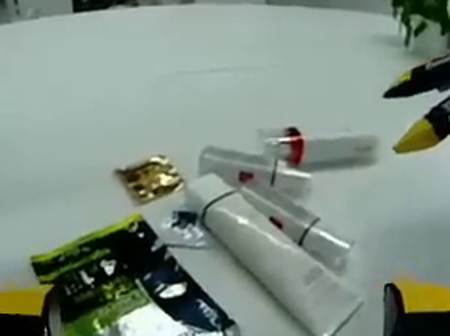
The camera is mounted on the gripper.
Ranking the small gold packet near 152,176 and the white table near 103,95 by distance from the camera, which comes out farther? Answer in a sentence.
That's the white table.
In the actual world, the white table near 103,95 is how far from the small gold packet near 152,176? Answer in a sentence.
I'd say 224 mm.
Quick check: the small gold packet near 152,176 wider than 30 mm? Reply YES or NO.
YES
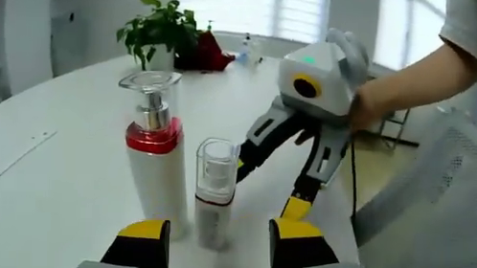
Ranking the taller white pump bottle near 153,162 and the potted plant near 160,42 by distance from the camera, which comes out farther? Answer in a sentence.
That's the potted plant.
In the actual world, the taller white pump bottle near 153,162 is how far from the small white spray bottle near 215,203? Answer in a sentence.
I'd say 55 mm.
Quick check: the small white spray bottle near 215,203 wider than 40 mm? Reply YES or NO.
NO
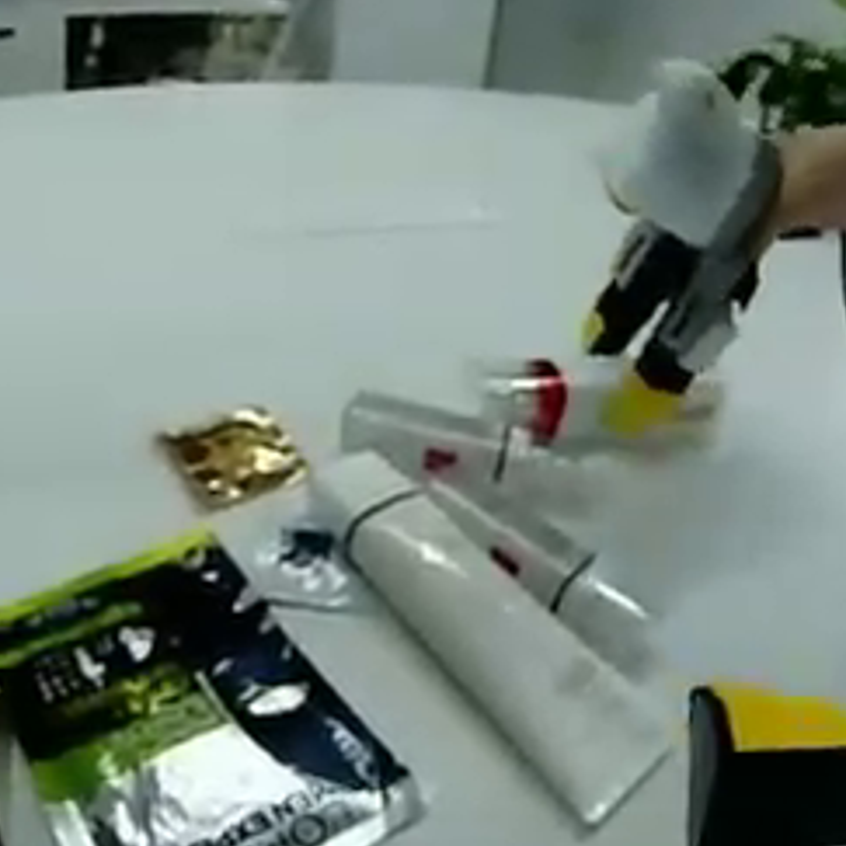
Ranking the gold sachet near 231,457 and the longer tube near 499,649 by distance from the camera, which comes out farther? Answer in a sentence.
That's the gold sachet.
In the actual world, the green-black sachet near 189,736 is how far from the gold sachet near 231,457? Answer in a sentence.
I'd say 161 mm.
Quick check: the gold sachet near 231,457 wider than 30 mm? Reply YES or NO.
YES
